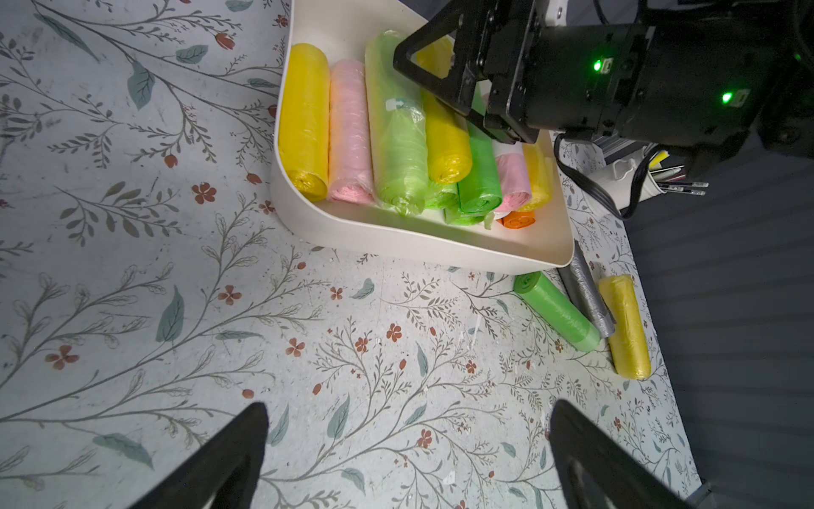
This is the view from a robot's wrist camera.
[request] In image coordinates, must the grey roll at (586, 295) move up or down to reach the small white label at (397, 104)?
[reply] up
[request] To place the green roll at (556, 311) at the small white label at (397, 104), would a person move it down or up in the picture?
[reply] up
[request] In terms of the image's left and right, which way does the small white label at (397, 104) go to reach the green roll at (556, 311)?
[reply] right
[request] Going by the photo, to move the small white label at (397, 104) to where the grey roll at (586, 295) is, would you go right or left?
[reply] right
